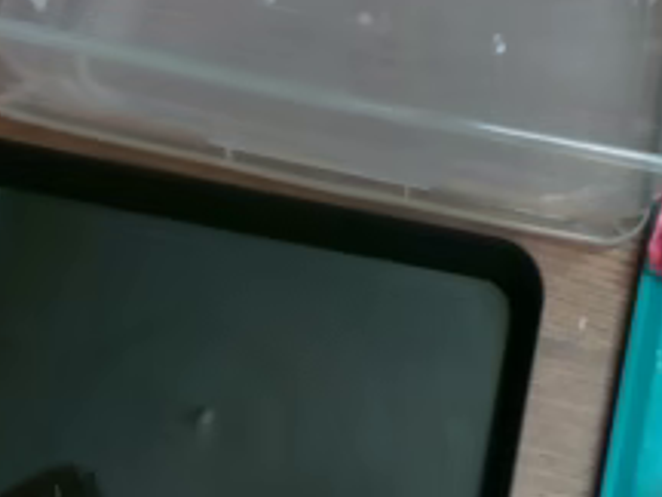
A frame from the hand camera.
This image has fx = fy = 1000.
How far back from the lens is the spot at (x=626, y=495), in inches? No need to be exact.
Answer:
The depth is 17 in.
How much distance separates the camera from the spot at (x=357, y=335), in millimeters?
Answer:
466 mm from the camera.
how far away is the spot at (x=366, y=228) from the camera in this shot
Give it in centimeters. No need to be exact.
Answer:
Maybe 47 cm.
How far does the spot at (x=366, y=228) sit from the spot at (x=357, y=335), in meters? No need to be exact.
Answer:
That's roughly 0.05 m.
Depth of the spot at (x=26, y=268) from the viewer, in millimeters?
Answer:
Approximately 485 mm.
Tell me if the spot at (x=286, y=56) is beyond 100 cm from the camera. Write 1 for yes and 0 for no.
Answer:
0
